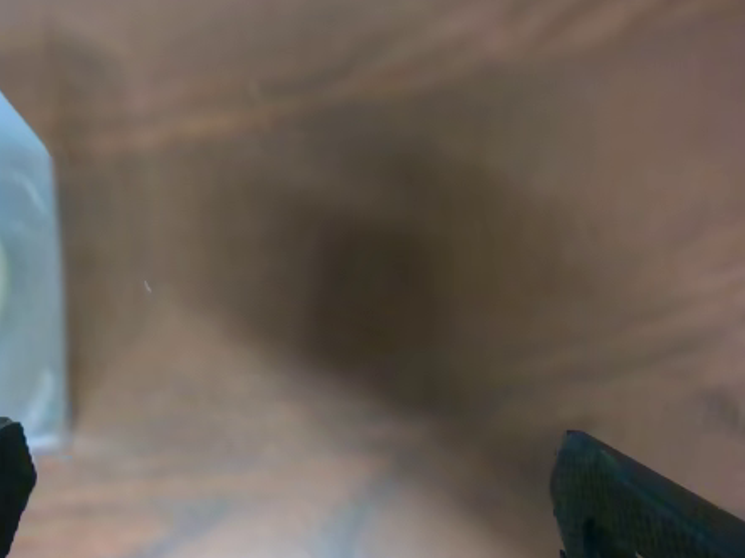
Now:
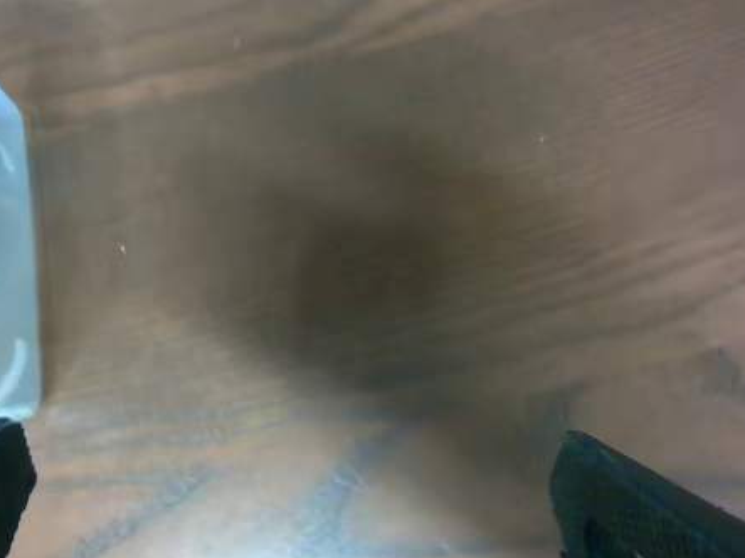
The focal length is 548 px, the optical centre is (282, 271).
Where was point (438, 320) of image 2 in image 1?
[448, 354]
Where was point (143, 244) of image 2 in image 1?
[166, 279]
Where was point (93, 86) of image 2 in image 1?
[118, 126]
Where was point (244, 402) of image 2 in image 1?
[262, 432]
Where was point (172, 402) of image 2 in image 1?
[193, 432]
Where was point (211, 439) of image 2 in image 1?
[230, 468]
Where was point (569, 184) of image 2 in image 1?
[573, 223]
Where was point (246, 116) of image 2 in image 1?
[264, 156]
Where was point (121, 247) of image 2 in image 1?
[145, 282]
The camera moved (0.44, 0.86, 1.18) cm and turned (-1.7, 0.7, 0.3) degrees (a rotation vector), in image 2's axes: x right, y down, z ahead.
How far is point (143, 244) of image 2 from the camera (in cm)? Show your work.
Same point in image 1: (166, 279)
Lens distortion: small
Without the rotation = (166, 279) rotated by (1.7, -0.7, -0.3) degrees = (159, 263)
Parallax in y = 263 - 244 = 19 px
Pixels from centre = 263 - 271 = -8 px
Depth = (focal length × move down - pixels from centre × move ahead) / parallax = (548 × 0.86 - (-8) × 1.18) / 19 = (471.28 - (-9.44)) / 19 = 480.72 / 19 = 25.3 cm
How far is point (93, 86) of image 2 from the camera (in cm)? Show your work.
Same point in image 1: (118, 126)
Lens distortion: small
Without the rotation = (118, 126) rotated by (1.7, -0.7, -0.3) degrees = (108, 109)
Parallax in y = 109 - 86 = 23 px
Pixels from centre = 109 - 271 = -162 px
Depth = (focal length × move down - pixels from centre × move ahead) / parallax = (548 × 0.86 - (-162) × 1.18) / 23 = (471.28 - (-191.16)) / 23 = 662.44 / 23 = 28.8 cm
